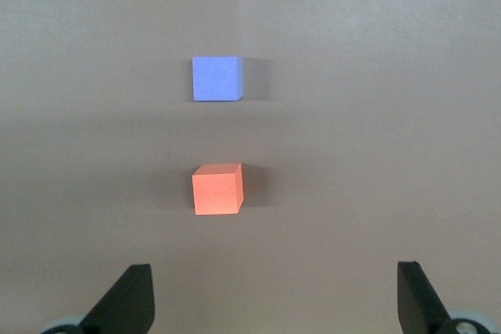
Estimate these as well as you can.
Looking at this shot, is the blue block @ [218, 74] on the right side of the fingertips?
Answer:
No.
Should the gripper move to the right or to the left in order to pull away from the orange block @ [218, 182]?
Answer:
right
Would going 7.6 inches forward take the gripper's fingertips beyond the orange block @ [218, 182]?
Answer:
No.
